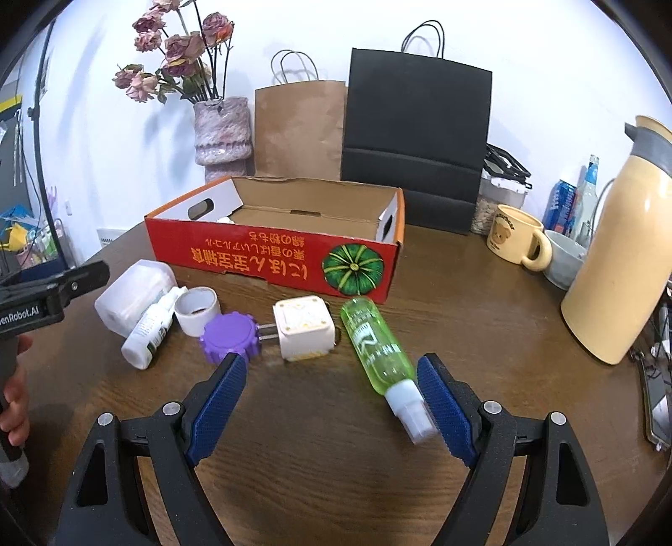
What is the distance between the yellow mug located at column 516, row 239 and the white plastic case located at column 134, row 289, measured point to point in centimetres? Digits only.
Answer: 52.2
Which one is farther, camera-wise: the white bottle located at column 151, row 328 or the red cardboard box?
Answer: red cardboard box
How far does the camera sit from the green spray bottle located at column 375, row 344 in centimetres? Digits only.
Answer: 17.8
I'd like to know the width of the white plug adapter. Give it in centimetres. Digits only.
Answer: 4.2
